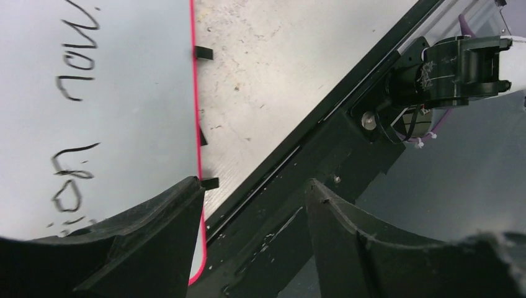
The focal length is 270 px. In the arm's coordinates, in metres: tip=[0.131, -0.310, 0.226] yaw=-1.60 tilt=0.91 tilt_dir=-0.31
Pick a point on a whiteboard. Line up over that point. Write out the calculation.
Whiteboard: pixel (99, 145)
Spot straight below the gripper: (202, 161)
Gap right in the picture ≈ -0.097 m
Gap up in the picture ≈ 0.020 m
Picture right, in the arm's axes = (cos(yaw), sin(yaw)) = (cos(-1.60), sin(-1.60)) = (-0.029, -1.000)
Picture up, in the arm's axes = (-sin(yaw), cos(yaw)) = (1.000, -0.029)
Move = gap right · picture right + gap up · picture up = -0.097 · (-0.029, -1.000) + 0.020 · (1.000, -0.029) = (0.023, 0.096) m
Goal = tip + move = (0.131, -0.310) + (0.023, 0.096) = (0.154, -0.214) m
Distance to move = √(0.023² + 0.096²) = 0.099 m
Lined up to begin with (within 0.02 m)? 0.099 ≥ 0.02, so no
